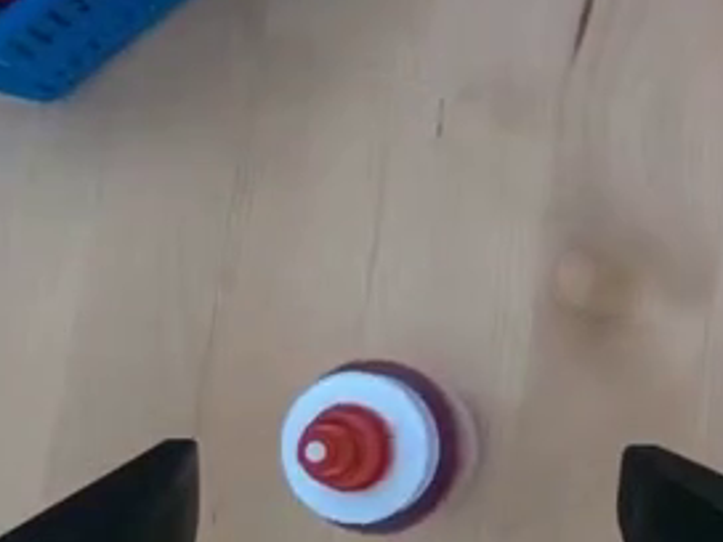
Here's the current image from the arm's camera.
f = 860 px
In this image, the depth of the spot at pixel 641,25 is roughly 25.6 centimeters.
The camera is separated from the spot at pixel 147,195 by 27.7 centimeters.
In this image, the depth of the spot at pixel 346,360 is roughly 25.4 centimeters.
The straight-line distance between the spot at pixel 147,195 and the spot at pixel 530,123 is 12.1 centimeters.
